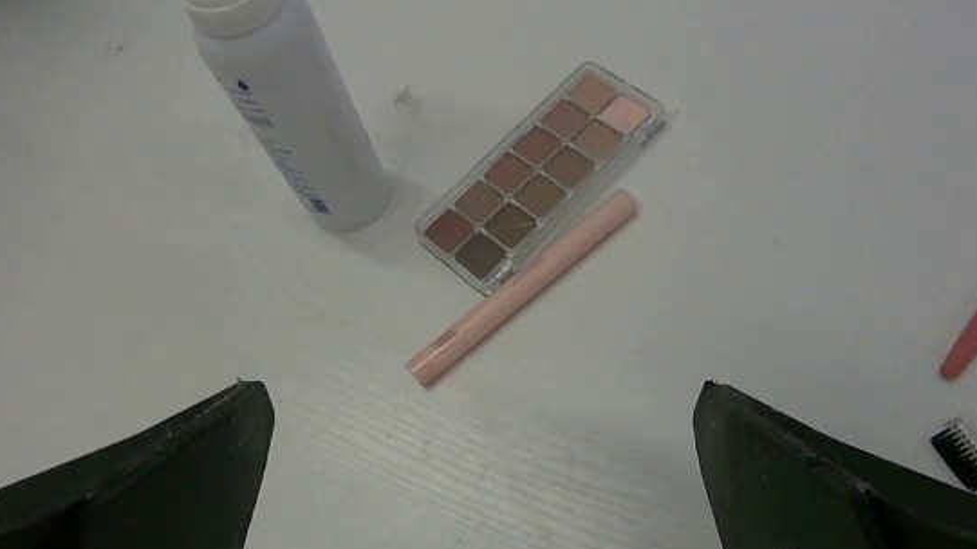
[request] Placing cropped thumbnails of the brown palette and the upright white bottle at (x=286, y=85) side by side in their original left-to-right order, which would be at the left end, the brown palette or the upright white bottle at (x=286, y=85)?
[reply] the upright white bottle
[request] Is it false or true that the upright white bottle at (x=286, y=85) lies on the side of the brown palette opposite the right?
[reply] true
[request] When handing tools across in bottom-to-top image order, which of the brown palette or the upright white bottle at (x=286, y=85) passes over last?
[reply] the upright white bottle
